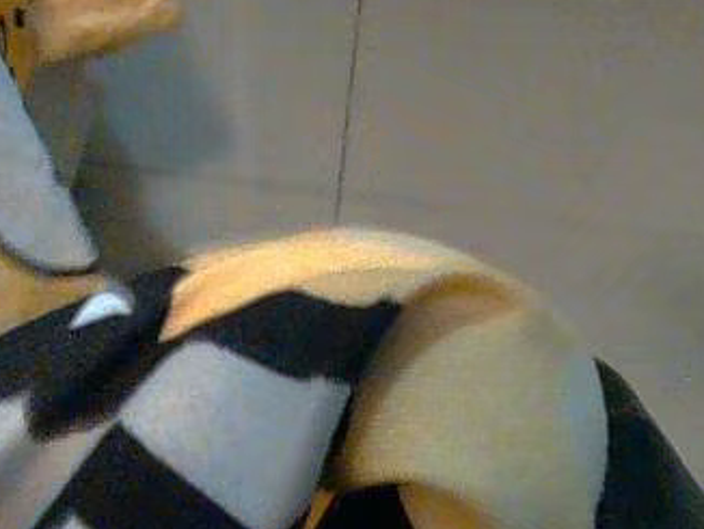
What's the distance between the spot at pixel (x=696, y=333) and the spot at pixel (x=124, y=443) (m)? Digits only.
0.863

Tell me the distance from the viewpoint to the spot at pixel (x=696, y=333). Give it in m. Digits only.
0.844

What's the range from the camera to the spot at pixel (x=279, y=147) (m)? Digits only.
0.939

